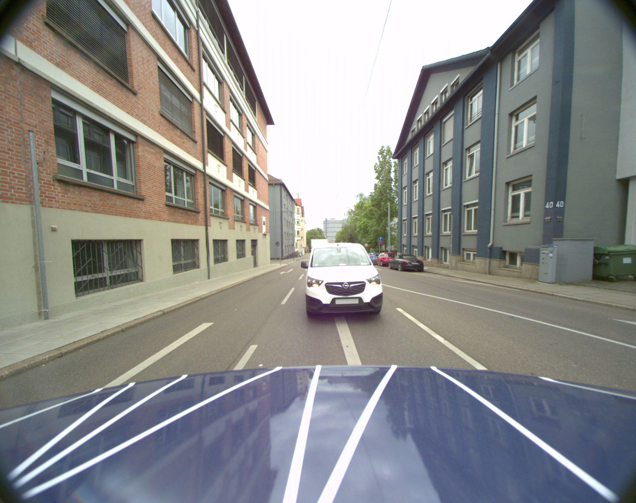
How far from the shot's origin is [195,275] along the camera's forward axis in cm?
1158

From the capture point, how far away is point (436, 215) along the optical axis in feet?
64.9

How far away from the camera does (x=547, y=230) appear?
10.1 meters

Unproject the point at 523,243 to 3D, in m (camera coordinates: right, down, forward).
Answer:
(10.48, -0.53, 11.44)

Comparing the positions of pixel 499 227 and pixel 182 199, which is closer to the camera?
pixel 182 199

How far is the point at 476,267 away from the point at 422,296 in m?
9.25

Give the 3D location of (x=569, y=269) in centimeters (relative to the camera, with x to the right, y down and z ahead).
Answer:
(1048, 66, 936)

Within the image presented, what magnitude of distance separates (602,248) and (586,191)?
2.64m

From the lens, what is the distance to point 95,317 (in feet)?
19.1

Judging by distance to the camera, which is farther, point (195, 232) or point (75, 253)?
point (195, 232)

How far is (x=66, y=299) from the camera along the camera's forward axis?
18.7ft

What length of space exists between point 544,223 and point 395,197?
3105cm

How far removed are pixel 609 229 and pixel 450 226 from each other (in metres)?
8.74

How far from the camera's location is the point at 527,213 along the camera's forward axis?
11.7 m

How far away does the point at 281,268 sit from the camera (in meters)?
24.2

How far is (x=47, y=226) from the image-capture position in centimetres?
533

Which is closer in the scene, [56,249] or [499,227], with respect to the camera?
[56,249]

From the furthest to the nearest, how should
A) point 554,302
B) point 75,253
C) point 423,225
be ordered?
1. point 423,225
2. point 554,302
3. point 75,253

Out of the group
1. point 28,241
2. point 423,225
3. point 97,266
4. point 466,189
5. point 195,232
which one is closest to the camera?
point 28,241

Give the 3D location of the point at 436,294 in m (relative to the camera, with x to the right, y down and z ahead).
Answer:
(4.40, 1.53, 8.42)

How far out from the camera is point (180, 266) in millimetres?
10755

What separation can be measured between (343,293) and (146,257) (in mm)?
7916

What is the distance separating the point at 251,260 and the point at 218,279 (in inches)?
280
